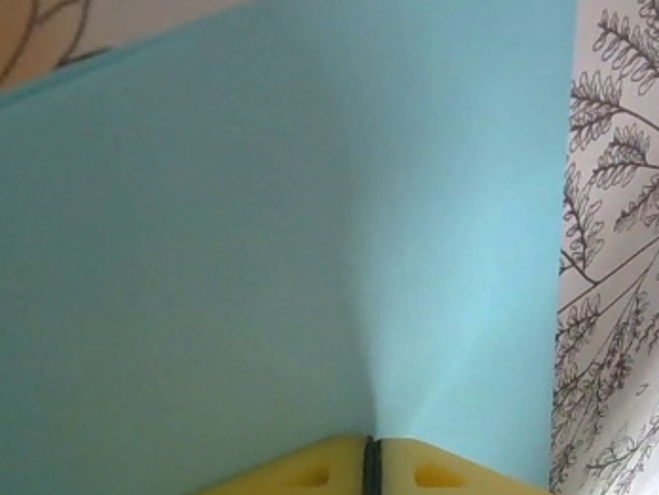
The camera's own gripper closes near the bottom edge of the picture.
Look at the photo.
Should the hand be moved left or right to match up with the blue paper at <260, 234>?
=> left
